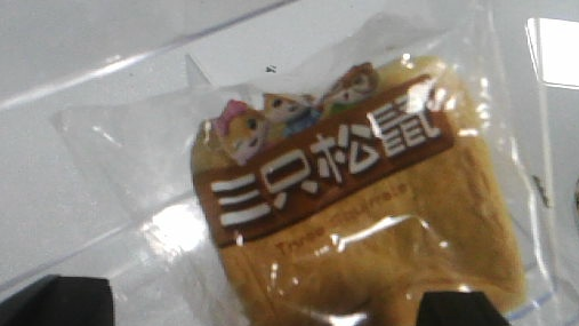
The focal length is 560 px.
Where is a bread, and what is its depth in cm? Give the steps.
Position in the image: (331, 270)
Endpoints: (223, 263), (494, 176)
Size in the image = √((494 − 223)² + (263 − 176)²) = 285 px
Real size ≈ 7.1 cm
Distance from the camera = focal length × real size / size in the image = 560 × 7.1 / 285 = 14.0 cm
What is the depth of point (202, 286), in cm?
15.0
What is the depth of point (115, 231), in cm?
30.4
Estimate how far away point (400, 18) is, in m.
0.42
